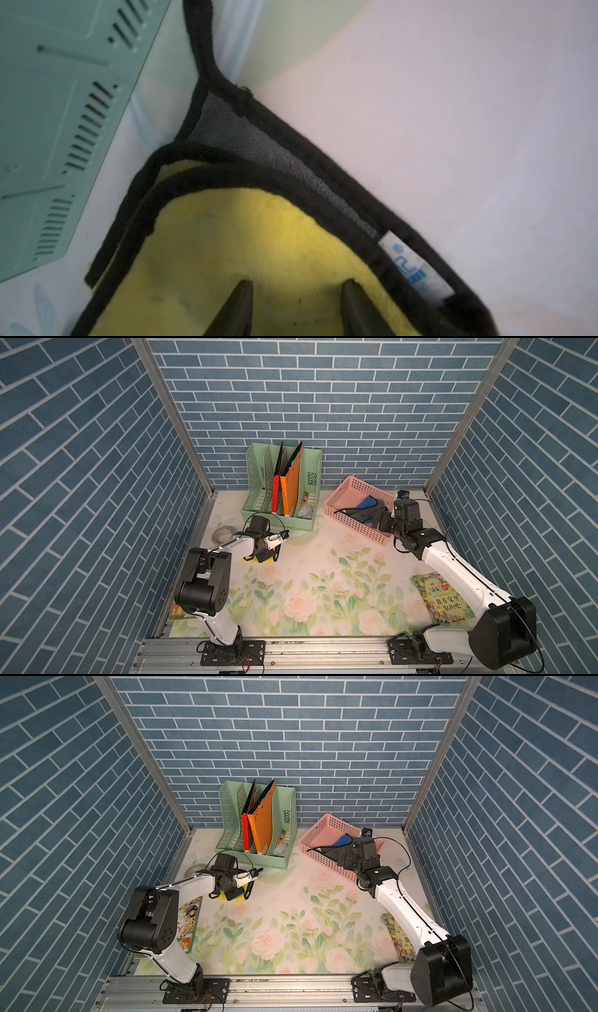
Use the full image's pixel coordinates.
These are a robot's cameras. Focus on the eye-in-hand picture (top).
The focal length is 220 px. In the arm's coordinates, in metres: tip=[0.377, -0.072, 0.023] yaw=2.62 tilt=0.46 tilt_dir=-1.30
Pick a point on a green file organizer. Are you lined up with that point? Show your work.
Green file organizer: at (40, 101)
Spot straight below the gripper: (299, 278)
Gap right in the picture ≈ -0.102 m
Gap up in the picture ≈ 0.072 m
Picture right, in the arm's axes = (cos(yaw), sin(yaw)) = (cos(2.62), sin(2.62)) = (-0.867, 0.498)
Picture up, in the arm's axes = (-sin(yaw), cos(yaw)) = (-0.498, -0.867)
Move = gap right × picture right + gap up × picture up = -0.102 × (-0.867, 0.498) + 0.072 × (-0.498, -0.867) = (0.053, -0.113) m
Goal = tip + move = (0.377, -0.072) + (0.053, -0.113) = (0.430, -0.185) m
Length of the move = √(0.053² + (-0.113)²) = 0.125 m
Lined up (within 0.02 m)? 0.125 ≥ 0.02, so no
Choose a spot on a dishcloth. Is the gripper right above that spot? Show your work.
Dishcloth: at (228, 246)
Spot straight below the gripper: (299, 278)
Gap right in the picture ≈ -0.030 m
Gap up in the picture ≈ 0.013 m
Picture right, in the arm's axes = (cos(yaw), sin(yaw)) = (cos(2.62), sin(2.62)) = (-0.867, 0.498)
Picture up, in the arm's axes = (-sin(yaw), cos(yaw)) = (-0.498, -0.867)
Move = gap right × picture right + gap up × picture up = -0.030 × (-0.867, 0.498) + 0.013 × (-0.498, -0.867) = (0.020, -0.026) m
Goal = tip + move = (0.377, -0.072) + (0.020, -0.026) = (0.397, -0.098) m
Length of the move = √(0.020² + (-0.026)²) = 0.033 m
Lined up (within 0.02 m)? 0.033 ≥ 0.02, so no
